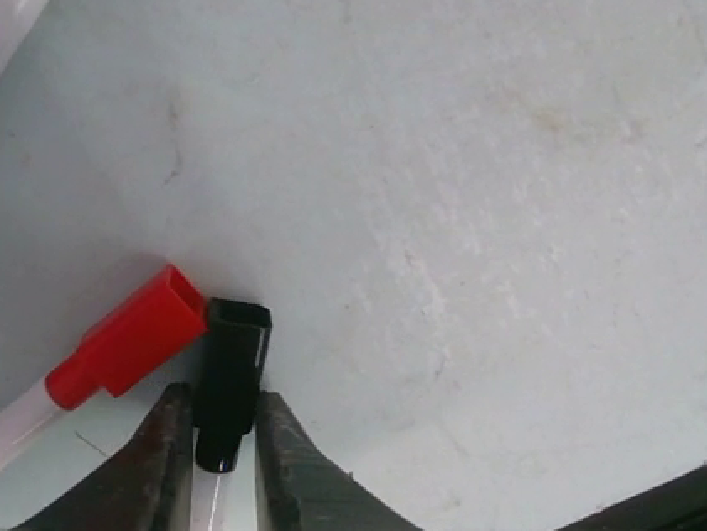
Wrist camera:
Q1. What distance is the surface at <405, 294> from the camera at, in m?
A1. 0.148 m.

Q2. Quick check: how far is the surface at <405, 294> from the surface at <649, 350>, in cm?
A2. 5.3 cm.

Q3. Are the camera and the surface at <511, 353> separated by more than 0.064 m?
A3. Yes.

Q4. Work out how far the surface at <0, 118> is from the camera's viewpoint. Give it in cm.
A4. 12.6 cm.

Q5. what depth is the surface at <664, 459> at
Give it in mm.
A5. 169 mm.

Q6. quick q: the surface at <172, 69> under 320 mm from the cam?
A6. Yes.

